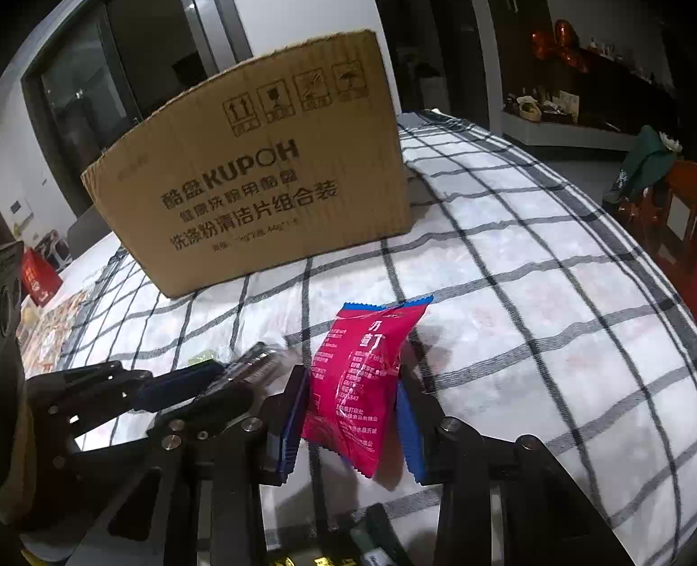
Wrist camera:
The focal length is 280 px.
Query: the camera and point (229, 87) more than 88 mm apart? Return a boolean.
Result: true
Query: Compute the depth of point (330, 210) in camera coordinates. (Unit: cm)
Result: It's roughly 19 cm from the lens.
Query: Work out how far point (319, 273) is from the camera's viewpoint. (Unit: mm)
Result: It's 199 mm away.
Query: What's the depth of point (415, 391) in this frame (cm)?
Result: 9 cm or so.
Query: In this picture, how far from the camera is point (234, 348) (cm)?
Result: That's 17 cm.
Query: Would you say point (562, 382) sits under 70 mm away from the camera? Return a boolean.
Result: false
